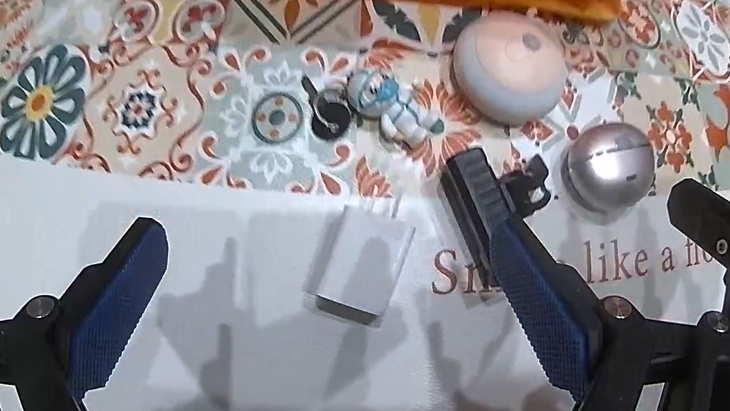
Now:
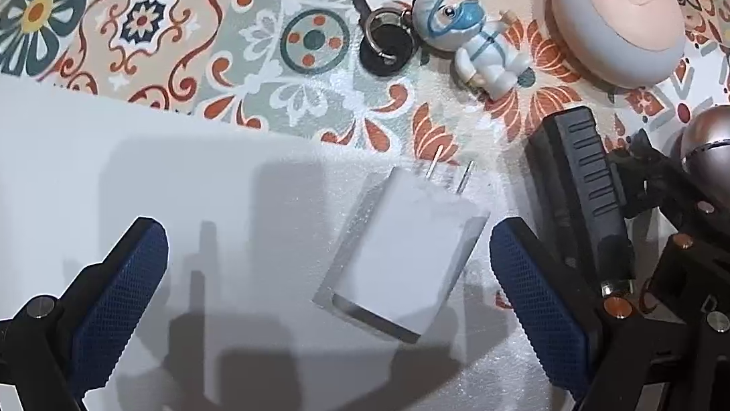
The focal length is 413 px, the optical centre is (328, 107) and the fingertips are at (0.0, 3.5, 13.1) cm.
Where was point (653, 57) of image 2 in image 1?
[536, 98]
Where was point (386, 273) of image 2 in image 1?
[349, 276]
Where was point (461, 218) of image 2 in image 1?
[397, 234]
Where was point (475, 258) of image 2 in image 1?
[409, 259]
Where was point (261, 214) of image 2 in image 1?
[255, 250]
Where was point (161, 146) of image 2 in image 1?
[170, 209]
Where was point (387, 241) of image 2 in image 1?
[347, 255]
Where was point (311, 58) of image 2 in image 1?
[276, 132]
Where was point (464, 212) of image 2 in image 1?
[398, 230]
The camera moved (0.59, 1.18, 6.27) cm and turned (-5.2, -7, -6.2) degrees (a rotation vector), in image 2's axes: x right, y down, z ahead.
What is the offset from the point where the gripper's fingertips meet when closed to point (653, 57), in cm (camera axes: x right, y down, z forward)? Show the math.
Match in image 1: (536, 98)
Lens distortion: too large to triangulate
Depth: about 13.0 cm
Right of the camera: about 13.4 cm
Down from the camera: about -2.1 cm
Offset = (right, down, depth) - fingertips = (13.4, -2.1, 13.0) - (0.0, 3.5, 13.1) = (13.4, -5.6, -0.1) cm
Between the fingers? no
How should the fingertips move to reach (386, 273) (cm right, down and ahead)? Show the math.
Match in image 1: (349, 276)
Lens distortion: too large to triangulate
Depth: about 12.1 cm
Right of the camera: about 1.8 cm
Down from the camera: about 5.2 cm
Offset = (right, down, depth) - fingertips = (1.8, 5.2, 12.1) - (0.0, 3.5, 13.1) = (1.8, 1.7, -1.0) cm
Between the fingers? maybe
